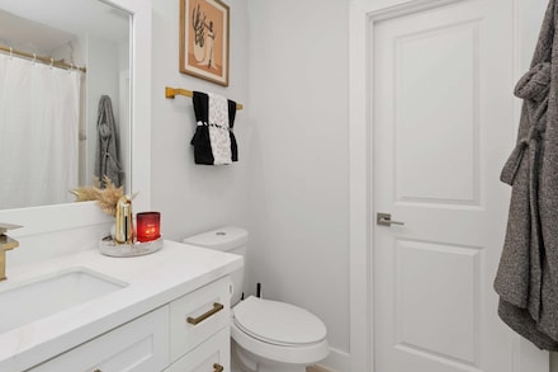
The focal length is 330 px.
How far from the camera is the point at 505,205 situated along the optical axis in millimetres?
1676

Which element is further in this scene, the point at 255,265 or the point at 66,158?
the point at 255,265

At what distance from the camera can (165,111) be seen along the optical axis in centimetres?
157

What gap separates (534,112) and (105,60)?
1.72 metres

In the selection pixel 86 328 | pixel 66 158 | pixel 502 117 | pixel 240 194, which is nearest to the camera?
pixel 86 328

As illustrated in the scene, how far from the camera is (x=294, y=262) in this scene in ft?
7.05

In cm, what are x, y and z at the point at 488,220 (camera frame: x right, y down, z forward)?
(96, 15, 172)

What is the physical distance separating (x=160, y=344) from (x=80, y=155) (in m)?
0.77

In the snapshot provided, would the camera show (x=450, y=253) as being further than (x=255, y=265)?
No

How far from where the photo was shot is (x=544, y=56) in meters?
1.43

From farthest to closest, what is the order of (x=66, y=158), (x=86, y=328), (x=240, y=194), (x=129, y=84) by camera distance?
(x=240, y=194)
(x=129, y=84)
(x=66, y=158)
(x=86, y=328)

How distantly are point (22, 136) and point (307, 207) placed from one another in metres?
1.53

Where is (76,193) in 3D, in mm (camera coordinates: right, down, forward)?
(-780, 29, 1182)

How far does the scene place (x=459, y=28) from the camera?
5.69ft

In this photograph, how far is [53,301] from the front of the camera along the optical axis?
3.16ft

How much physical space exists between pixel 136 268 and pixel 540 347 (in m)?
1.55

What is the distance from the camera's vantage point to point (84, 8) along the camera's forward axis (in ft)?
3.82

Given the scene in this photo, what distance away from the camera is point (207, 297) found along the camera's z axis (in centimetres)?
107

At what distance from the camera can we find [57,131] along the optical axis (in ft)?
3.66

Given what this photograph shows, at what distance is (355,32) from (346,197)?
919mm

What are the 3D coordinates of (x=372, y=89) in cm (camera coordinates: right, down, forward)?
(50, -55, 192)

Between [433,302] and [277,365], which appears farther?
[433,302]

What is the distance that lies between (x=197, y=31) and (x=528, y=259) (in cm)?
180
